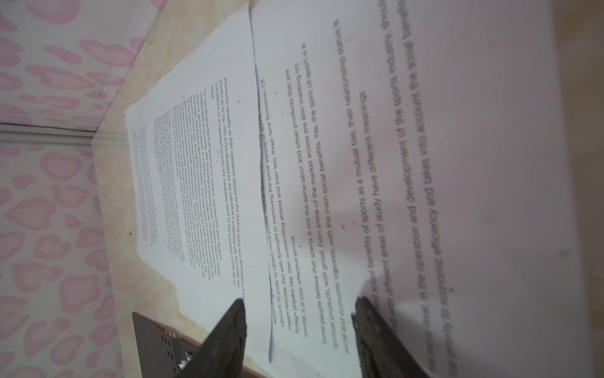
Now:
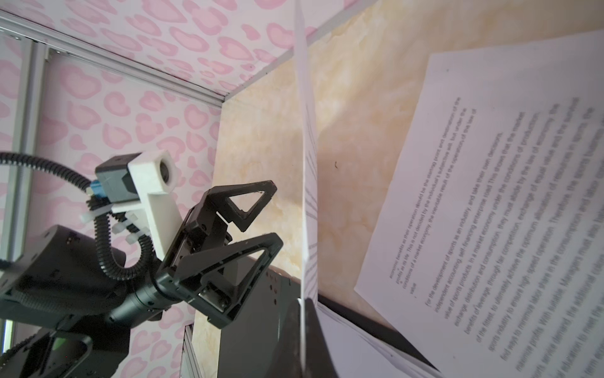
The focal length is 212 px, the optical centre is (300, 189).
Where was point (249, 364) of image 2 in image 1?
out of view
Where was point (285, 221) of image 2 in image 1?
[163, 269]
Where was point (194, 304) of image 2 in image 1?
moved
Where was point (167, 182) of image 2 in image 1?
moved
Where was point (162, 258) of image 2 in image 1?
out of view
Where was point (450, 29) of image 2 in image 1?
[221, 22]
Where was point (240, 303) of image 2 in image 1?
moved
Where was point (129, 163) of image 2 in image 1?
moved
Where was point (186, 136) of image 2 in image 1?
[52, 192]
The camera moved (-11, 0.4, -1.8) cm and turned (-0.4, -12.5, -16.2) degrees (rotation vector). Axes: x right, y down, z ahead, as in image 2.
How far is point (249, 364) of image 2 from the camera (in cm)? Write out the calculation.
Match in image 1: out of view, so can't triangulate
Depth ≈ 36.0 cm
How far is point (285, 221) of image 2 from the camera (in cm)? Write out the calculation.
Match in image 1: (163, 269)
Lens distortion: small
With the camera's turn undone = (163, 269) rotated by (0.4, 12.5, 16.2) degrees = (207, 228)
Shift in x = 207 - 285 = -78 px
Pixels from centre = 207 - 300 = -93 px
Depth = (focal length · move right - pixels from centre · move ahead) / shift = (212 · (-11) - (-93) · (-1.8)) / (-78) = (-2332 - 167.4) / (-78) = -2499.4 / (-78) = 32.0 cm
